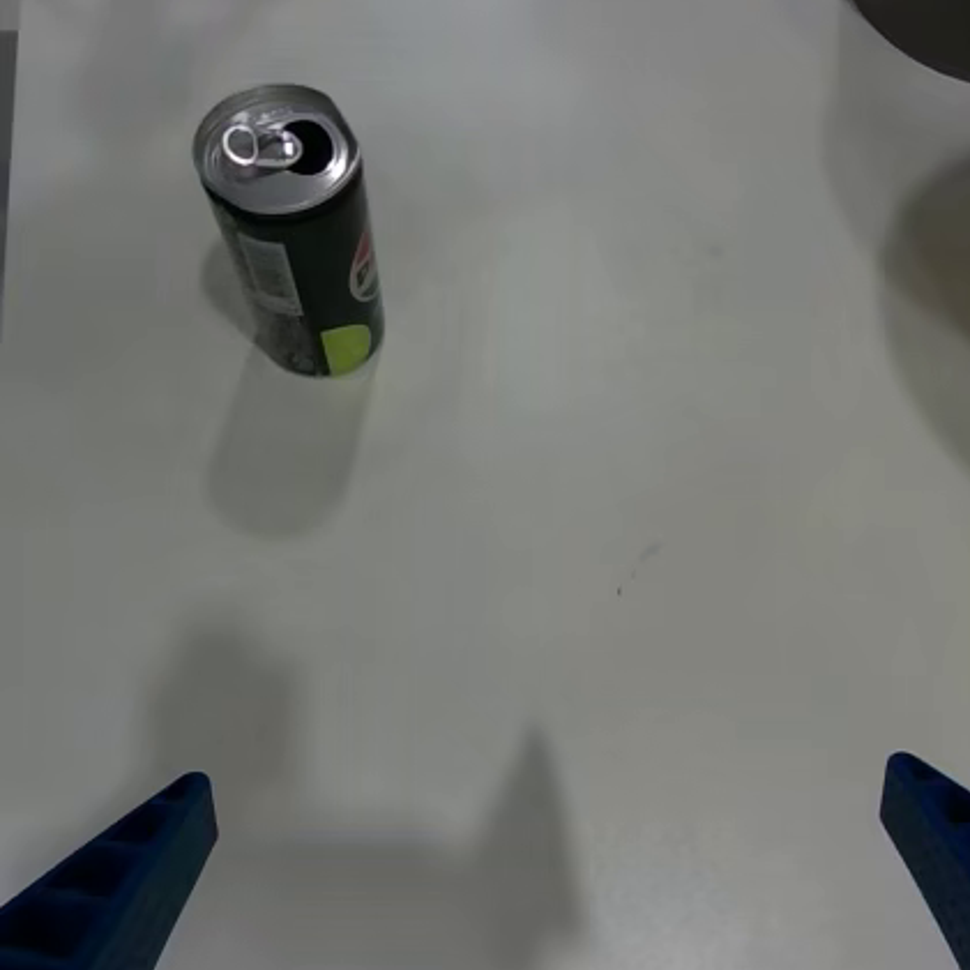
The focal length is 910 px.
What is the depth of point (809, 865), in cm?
32.2
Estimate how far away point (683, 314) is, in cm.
39.8
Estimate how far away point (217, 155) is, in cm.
28.0
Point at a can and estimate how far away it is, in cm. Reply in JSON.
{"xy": [286, 187], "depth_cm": 27.9}
